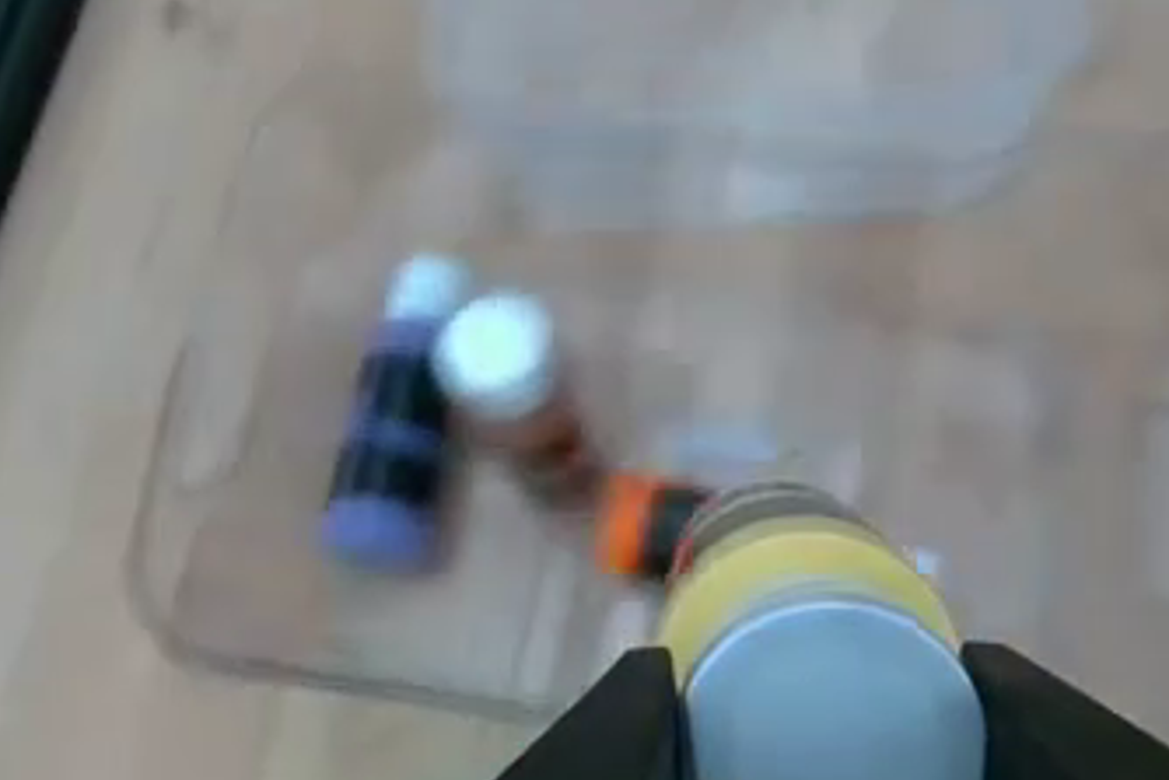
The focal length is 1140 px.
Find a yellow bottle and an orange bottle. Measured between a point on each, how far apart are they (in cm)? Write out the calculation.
Yellow bottle: pixel (806, 687), depth ~ 9.8 cm
Orange bottle: pixel (649, 519), depth ~ 34.4 cm
Difference in the image plane ~ 2.6 cm
Depth difference = 34.4 - 9.8 = 24.6 cm
Straight-line distance = sqrt(difference in the image plane**2 + depth difference**2) = sqrt(2.6**2 + 24.6**2) = 24.7 cm
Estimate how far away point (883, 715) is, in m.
0.097
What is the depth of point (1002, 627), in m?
0.363
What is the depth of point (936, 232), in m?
0.404
